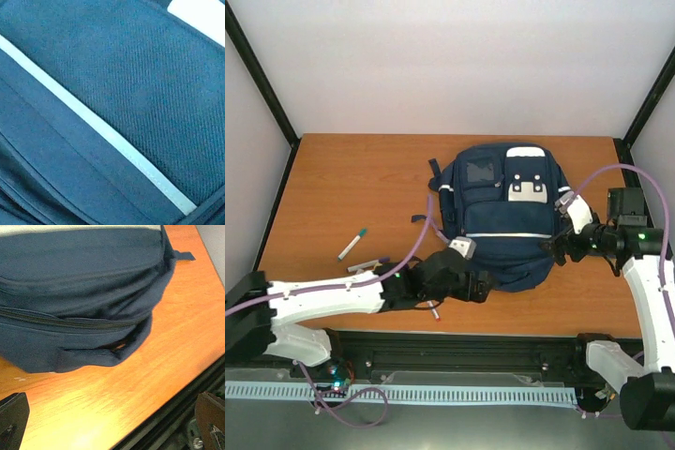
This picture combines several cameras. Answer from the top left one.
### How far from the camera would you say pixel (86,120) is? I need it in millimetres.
235 mm

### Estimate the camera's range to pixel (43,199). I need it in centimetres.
22.4 cm

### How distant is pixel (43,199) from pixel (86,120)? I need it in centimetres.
6.5 cm

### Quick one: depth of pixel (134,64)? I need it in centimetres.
24.8 cm

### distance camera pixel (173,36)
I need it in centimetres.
25.2 cm

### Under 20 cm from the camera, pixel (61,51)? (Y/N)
N

